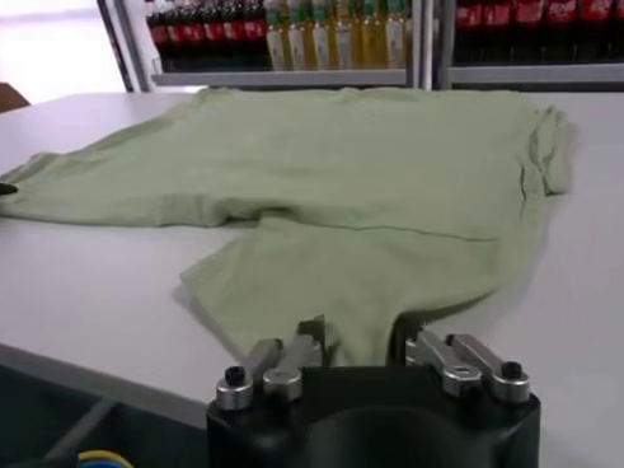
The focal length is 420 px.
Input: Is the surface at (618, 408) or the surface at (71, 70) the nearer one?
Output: surface at (618, 408)
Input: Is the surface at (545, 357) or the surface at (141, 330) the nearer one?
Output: surface at (545, 357)
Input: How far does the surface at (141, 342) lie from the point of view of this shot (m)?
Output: 0.240
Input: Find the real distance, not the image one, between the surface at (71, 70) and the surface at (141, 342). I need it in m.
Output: 2.815
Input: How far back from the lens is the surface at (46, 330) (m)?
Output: 0.260
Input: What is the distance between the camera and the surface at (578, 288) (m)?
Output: 0.230
